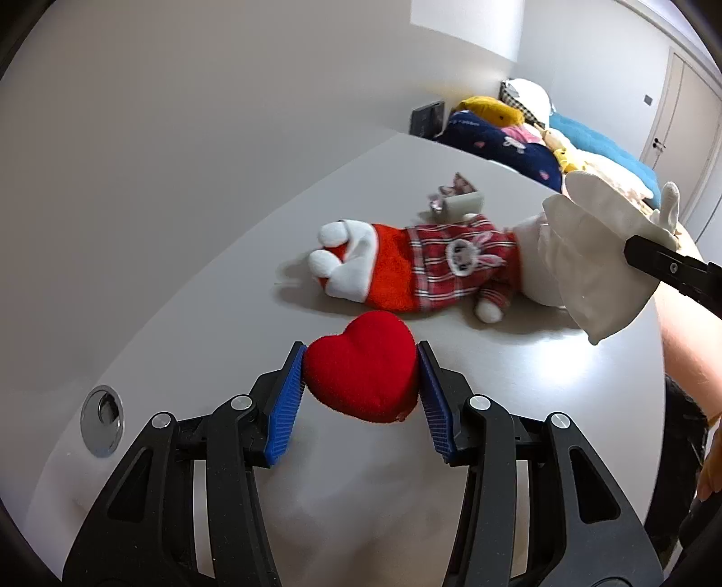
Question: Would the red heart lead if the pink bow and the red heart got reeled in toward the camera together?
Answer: Yes

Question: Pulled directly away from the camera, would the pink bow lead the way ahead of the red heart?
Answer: Yes

